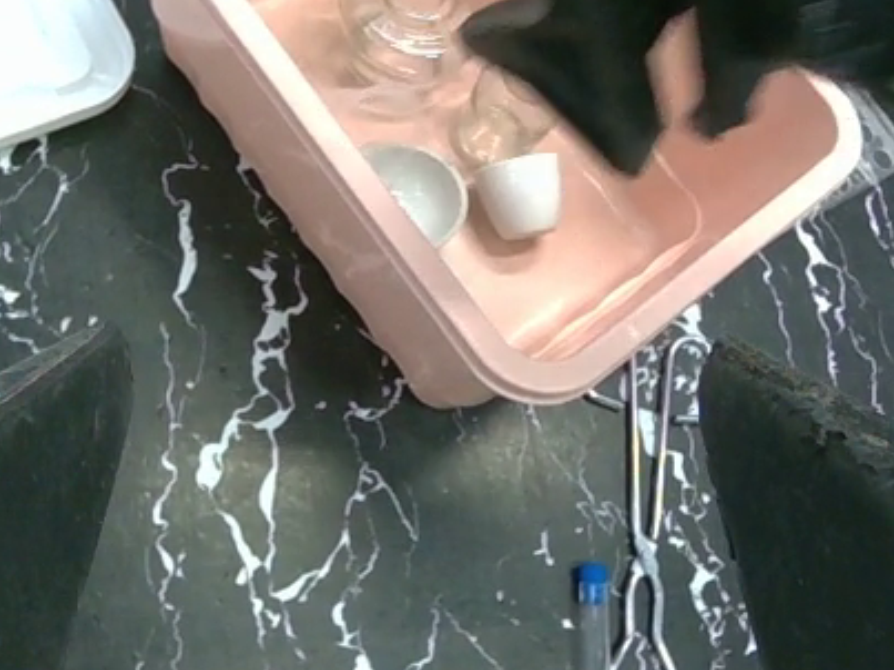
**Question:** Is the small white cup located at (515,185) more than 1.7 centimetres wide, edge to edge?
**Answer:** yes

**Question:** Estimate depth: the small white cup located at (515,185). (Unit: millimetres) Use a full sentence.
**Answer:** The distance from the camera to the small white cup located at (515,185) is 478 millimetres.

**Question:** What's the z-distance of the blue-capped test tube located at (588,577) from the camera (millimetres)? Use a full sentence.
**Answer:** In this image, the depth of the blue-capped test tube located at (588,577) is roughly 443 millimetres.

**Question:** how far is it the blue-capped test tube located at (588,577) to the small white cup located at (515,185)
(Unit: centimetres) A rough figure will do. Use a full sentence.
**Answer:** The straight-line distance between the blue-capped test tube located at (588,577) and the small white cup located at (515,185) is 19 centimetres.

